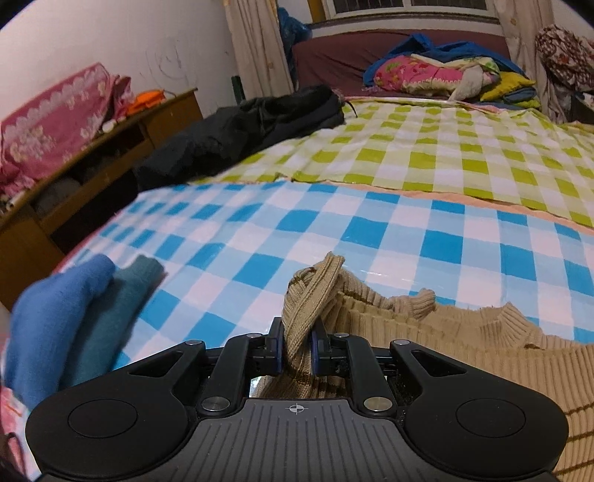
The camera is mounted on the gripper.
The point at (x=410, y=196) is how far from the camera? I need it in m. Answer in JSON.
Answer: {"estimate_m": 0.428}
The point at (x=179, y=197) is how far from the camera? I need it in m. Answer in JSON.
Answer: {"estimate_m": 0.661}
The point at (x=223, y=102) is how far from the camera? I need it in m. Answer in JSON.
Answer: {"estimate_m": 2.017}
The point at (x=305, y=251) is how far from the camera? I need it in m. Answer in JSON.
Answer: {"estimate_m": 0.380}
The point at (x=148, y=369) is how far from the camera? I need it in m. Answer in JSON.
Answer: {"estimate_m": 0.067}
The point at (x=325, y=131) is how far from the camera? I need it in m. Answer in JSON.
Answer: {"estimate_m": 0.737}
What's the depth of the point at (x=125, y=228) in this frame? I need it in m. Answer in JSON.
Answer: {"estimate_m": 0.617}
